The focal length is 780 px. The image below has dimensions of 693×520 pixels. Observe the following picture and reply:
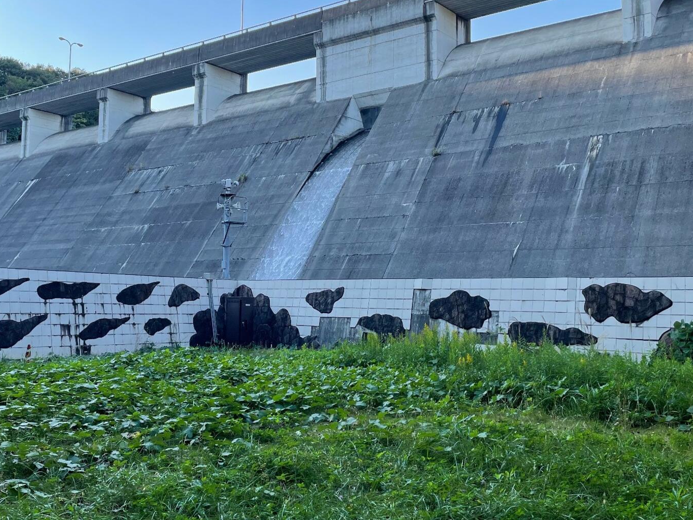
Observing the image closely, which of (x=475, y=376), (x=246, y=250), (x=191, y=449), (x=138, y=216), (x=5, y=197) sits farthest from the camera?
(x=5, y=197)

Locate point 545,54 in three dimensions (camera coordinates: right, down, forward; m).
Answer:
(5.53, -5.75, 21.93)

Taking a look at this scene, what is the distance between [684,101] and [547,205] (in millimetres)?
3879

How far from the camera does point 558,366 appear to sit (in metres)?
9.35

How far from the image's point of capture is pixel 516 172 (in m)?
19.1

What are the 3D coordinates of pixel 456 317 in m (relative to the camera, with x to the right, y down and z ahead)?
(2.29, 1.19, 16.69)

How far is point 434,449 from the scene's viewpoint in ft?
20.1

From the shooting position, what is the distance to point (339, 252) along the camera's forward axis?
20.0m

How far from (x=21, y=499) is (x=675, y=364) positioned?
24.1 feet

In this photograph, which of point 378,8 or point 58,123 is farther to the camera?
point 58,123

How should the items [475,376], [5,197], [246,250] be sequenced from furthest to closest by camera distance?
1. [5,197]
2. [246,250]
3. [475,376]

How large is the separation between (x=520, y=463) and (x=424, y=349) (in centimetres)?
595

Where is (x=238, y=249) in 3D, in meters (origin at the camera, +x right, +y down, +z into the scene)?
(-3.17, -0.33, 22.73)

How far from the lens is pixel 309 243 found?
21.1 m

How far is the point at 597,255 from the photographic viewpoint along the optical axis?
16.2m

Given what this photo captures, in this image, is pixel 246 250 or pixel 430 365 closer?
pixel 430 365

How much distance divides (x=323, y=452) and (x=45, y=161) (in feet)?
108

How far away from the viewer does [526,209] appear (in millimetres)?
18102

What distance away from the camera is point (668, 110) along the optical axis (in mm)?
18118

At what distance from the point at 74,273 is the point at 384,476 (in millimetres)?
12681

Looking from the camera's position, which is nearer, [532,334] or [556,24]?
[532,334]

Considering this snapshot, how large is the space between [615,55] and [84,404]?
17.0 meters

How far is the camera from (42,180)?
111 ft
